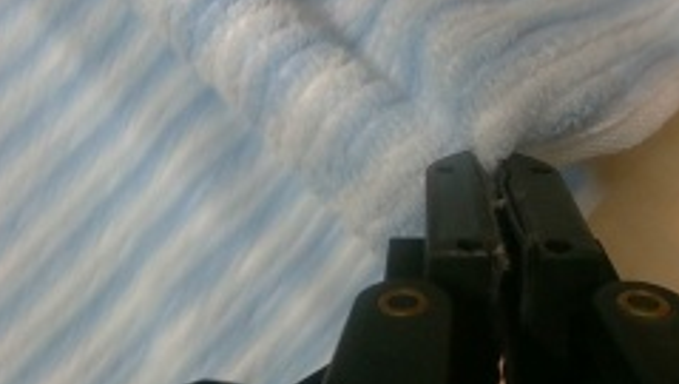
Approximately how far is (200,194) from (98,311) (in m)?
0.044

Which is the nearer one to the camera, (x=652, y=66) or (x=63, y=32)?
(x=652, y=66)

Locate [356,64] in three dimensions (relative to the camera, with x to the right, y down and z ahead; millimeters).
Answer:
(5, -34, 162)

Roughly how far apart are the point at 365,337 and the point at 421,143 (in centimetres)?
7.7

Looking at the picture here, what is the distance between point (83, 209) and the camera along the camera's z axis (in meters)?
0.196

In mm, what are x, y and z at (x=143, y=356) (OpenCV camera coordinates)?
(-54, 46, 184)

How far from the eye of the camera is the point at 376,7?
17.3 cm

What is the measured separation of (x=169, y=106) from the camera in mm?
195

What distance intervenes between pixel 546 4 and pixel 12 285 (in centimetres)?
17.5

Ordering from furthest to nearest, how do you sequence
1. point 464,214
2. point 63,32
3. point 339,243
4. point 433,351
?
point 63,32
point 339,243
point 464,214
point 433,351

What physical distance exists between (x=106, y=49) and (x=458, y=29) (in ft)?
0.373

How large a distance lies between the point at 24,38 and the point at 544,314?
0.196 metres

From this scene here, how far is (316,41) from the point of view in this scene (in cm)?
16.5

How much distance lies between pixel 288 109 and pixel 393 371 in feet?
0.362

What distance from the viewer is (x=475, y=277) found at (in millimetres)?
77

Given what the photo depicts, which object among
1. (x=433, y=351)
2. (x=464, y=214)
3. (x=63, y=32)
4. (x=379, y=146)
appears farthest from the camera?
(x=63, y=32)

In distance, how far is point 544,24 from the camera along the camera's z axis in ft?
0.518

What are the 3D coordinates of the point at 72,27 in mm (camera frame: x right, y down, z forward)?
(-84, -52, 207)

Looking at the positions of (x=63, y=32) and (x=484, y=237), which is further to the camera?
(x=63, y=32)

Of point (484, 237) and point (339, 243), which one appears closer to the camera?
point (484, 237)

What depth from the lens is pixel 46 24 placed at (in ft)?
0.689

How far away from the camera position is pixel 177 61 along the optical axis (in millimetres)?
196

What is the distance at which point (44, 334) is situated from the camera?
192 millimetres
